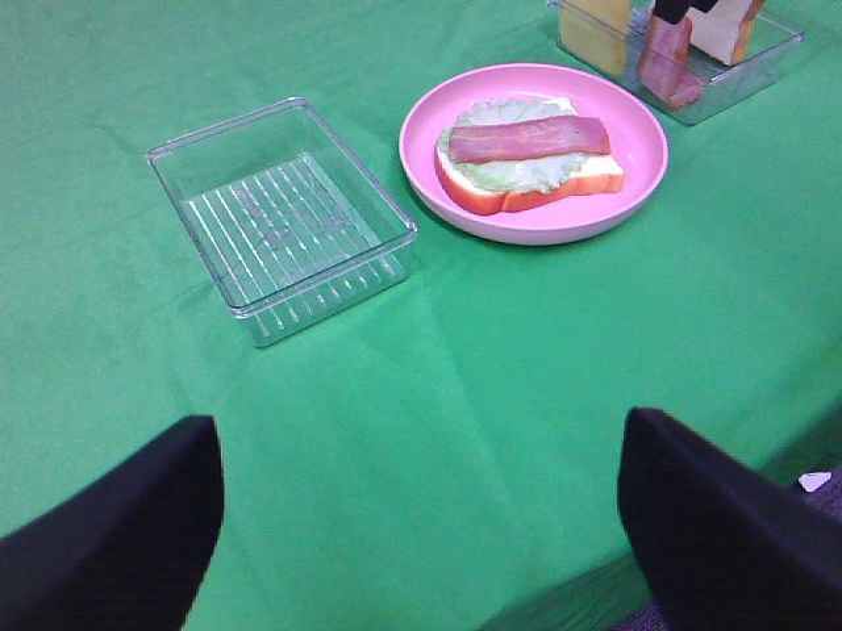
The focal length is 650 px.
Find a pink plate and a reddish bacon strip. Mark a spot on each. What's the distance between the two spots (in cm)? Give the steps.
Pink plate: at (638, 141), depth ≈ 53.4 cm
Reddish bacon strip: at (557, 134), depth ≈ 51.6 cm
Difference across the image ≈ 7.0 cm
Depth difference = 53.4 − 51.6 = 1.8 cm
Straight-line distance = √(difference across the image² + depth difference²) = √(7.0² + 1.8²) = 7.2 cm
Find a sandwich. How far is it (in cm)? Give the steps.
Position in the image: (516, 154)
Edges: (436, 165), (609, 140)
Apparent size = √((609 − 436)² + (165 − 140)²) = 175 px
Actual size ≈ 13.9 cm
Depth = focal length × actual size ÷ apparent size = 650 × 13.9 ÷ 175 = 51.6 cm
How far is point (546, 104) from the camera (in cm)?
55.2
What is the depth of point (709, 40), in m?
0.624
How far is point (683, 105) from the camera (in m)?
0.568
